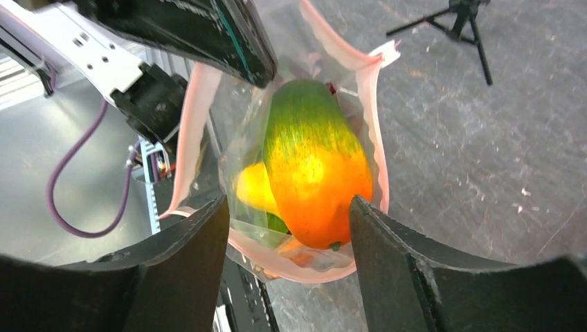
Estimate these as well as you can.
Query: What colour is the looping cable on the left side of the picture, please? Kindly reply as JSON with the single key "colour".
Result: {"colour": "purple"}
Query: Need the left-right offset of the mango near (x=315, y=166) wrt the fingertips. Reply in plain English.
Result: From here, 1.4 cm right.
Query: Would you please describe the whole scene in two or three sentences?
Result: An open, see-through bag containing a large orange-and-green fruit-like item and a smaller yellow one is in the middle of the view, with two dark gripper fingers reaching in from the bottom. Black and white mechanical equipment and a cable are on the left. The floor behind is grey and speckled, and the legs of a black stand are visible at the top right.
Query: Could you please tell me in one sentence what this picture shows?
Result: A translucent plastic bag holding a large orange-and-green fruit-like item and other produce-like items is seen between two dark gripper fingers, with robotic equipment nearby.
